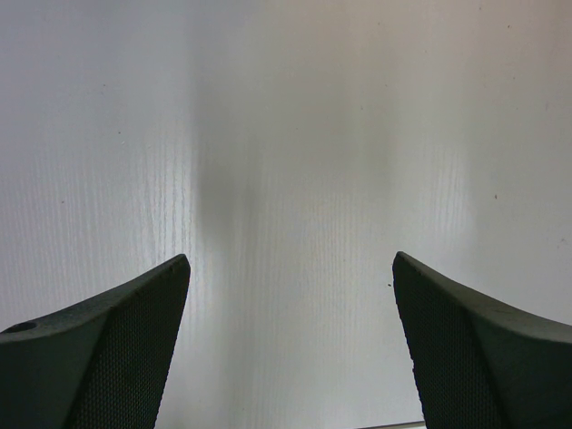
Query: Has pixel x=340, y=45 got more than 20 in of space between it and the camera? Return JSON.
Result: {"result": false}
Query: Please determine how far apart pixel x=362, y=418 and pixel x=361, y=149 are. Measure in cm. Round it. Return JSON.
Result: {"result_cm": 23}
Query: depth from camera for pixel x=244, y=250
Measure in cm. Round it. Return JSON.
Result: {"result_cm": 27}
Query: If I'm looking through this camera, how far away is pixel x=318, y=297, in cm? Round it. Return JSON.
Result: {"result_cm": 29}
